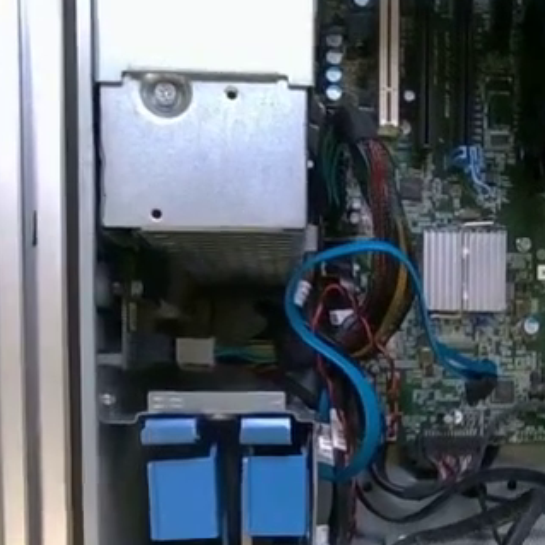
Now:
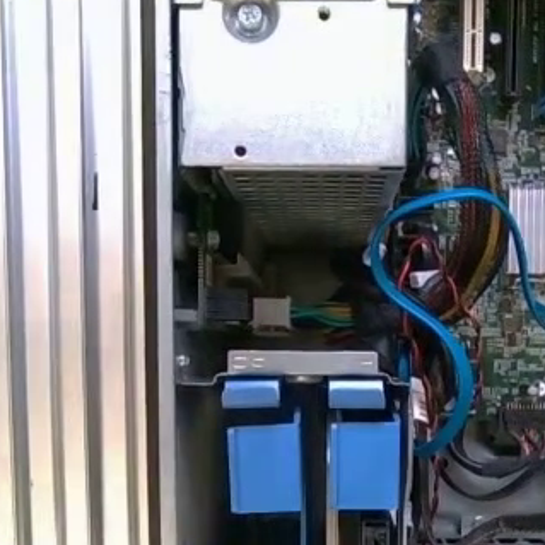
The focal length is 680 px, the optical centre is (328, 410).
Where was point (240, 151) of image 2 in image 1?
[156, 214]
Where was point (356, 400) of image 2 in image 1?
[264, 437]
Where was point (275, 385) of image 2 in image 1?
[192, 423]
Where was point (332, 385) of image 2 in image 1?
[244, 422]
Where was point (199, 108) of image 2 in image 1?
[118, 176]
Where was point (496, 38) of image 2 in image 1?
[410, 95]
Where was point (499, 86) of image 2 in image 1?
[414, 138]
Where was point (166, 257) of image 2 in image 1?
[89, 308]
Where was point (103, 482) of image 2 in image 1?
[42, 509]
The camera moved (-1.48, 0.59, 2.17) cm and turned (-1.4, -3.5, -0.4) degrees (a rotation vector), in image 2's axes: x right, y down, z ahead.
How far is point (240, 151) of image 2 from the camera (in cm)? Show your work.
Match in image 1: (156, 214)
Lens distortion: small
With the camera's turn undone = (156, 214) rotated by (1.4, 3.5, 0.4) degrees = (200, 198)
Disparity in y = 198 - 151 = 47 px
Pixels from centre = 198 - 410 = -212 px
Depth = (focal length * move down - pixels from centre * move ahead) / disparity = (680 * 0.59 - (-212) * 2.17) / 47 = (401.2 - (-460.04)) / 47 = 861.24 / 47 = 18.3 cm
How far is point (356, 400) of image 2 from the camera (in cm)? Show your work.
Match in image 1: (264, 437)
Lens distortion: small
With the camera's turn undone = (264, 437) rotated by (1.4, 3.5, 0.4) degrees = (306, 420)
Disparity in x = 306 - 356 = -50 px
Pixels from centre = 306 - 328 = -22 px
Depth = (focal length * move right - pixels from centre * move ahead) / disparity = (680 * (-1.48) - (-22) * 2.17) / (-50) = (-1006.4 - (-47.74)) / (-50) = -958.66 / (-50) = 19.2 cm
